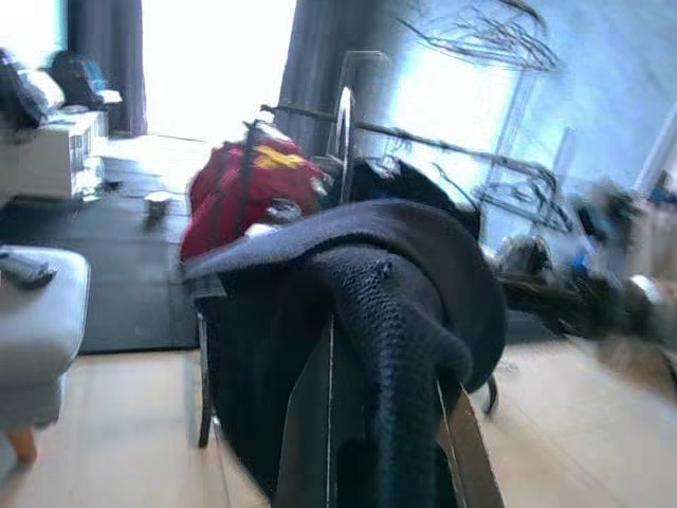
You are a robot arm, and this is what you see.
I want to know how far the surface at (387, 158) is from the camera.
Somewhere near 1222 mm.
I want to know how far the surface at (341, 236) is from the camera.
Somewhere near 105 mm.
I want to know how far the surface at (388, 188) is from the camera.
Somewhere near 1175 mm.
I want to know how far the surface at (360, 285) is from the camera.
Somewhere near 80 mm.
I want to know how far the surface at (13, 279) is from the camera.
Somewhere near 1013 mm.
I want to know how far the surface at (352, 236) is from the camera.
Somewhere near 106 mm.
